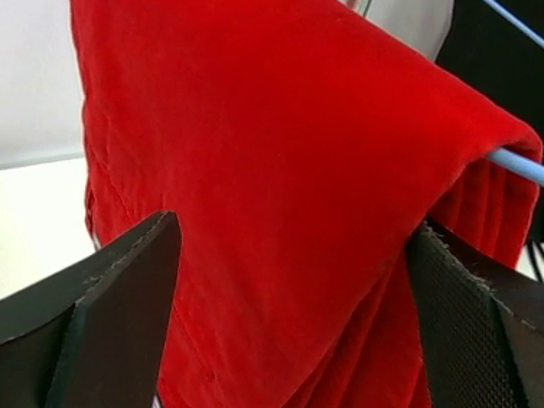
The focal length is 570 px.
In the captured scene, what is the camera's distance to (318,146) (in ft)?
0.486

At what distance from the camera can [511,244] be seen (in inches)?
5.88

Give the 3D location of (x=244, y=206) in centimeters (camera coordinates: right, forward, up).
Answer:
(-0.8, 17.3, -0.1)

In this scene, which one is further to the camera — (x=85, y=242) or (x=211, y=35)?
(x=85, y=242)

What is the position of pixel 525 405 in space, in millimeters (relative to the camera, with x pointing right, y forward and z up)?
(32, 73, -26)

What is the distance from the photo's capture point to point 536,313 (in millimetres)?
82

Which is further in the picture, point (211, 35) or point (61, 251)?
point (61, 251)

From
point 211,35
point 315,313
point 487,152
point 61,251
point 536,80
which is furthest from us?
point 61,251

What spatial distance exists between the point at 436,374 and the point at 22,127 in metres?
0.587

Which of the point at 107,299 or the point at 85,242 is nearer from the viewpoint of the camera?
the point at 107,299

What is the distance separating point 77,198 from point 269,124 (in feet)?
1.590

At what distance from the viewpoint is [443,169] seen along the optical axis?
0.125 m

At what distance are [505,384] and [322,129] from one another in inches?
3.29

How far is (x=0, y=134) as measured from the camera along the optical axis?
0.604 m

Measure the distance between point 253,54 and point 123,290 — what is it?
0.090 meters

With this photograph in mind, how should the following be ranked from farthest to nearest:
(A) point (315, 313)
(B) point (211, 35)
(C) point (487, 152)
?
(B) point (211, 35), (A) point (315, 313), (C) point (487, 152)

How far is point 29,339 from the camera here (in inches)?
2.87

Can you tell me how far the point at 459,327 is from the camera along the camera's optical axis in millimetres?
102

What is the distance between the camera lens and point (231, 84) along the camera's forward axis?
0.174 m

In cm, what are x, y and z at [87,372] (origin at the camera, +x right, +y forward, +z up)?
(-2.9, 9.1, -2.6)

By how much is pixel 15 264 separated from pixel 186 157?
0.410 metres

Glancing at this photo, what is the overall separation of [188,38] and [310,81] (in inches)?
2.19

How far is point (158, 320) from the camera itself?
134 mm
